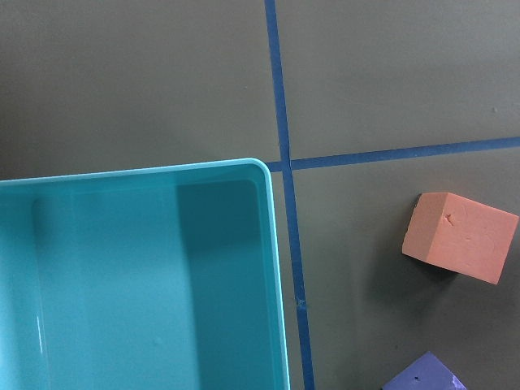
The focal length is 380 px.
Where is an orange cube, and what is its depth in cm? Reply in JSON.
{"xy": [459, 236], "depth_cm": 31.1}
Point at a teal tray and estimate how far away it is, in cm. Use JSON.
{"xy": [123, 277], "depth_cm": 36.5}
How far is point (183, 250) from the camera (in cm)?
36.6
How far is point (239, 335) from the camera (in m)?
0.367
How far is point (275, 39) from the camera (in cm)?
36.5
